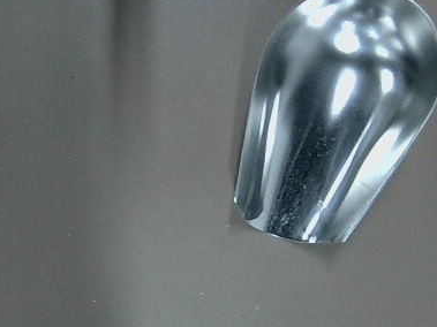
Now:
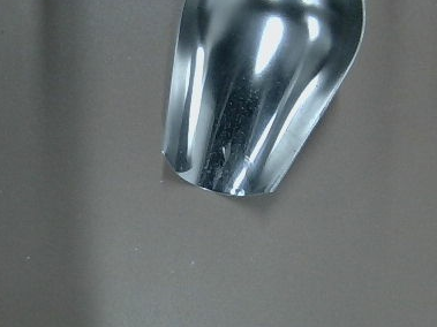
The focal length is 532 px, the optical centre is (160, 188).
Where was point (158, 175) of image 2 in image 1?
[225, 221]
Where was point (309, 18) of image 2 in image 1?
[383, 72]
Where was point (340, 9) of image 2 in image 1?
[416, 64]
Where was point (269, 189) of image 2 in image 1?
[340, 238]
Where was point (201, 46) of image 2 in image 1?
[276, 94]
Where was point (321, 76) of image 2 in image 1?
[394, 129]
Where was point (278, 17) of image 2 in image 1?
[352, 69]
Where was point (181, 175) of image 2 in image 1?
[250, 221]
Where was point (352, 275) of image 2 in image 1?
[416, 322]
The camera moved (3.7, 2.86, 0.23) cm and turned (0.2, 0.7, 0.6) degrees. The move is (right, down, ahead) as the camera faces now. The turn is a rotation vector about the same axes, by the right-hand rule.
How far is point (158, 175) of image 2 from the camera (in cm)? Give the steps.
Match in image 1: (225, 221)
Lens distortion: small
Without the rotation = (225, 221) rotated by (-0.2, -0.7, -0.6) degrees = (219, 222)
Parallax in x = 219 − 158 = 61 px
Pixels from centre = 219 − 160 = 59 px
Depth = (focal length × move right − pixels from centre × move ahead) ÷ parallax = (532 × 3.7 − 59 × 0.23) ÷ 61 = (1968.4 − 13.57) ÷ 61 = 1954.83 ÷ 61 = 32.0 cm
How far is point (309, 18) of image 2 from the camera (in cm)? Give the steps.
Match in image 1: (383, 72)
Lens distortion: small
Without the rotation = (383, 72) rotated by (-0.2, -0.7, -0.6) degrees = (374, 72)
Parallax in x = 374 − 309 = 65 px
Pixels from centre = 374 − 160 = 214 px
Depth = (focal length × move right − pixels from centre × move ahead) ÷ parallax = (532 × 3.7 − 214 × 0.23) ÷ 65 = (1968.4 − 49.22) ÷ 65 = 1919.18 ÷ 65 = 29.5 cm
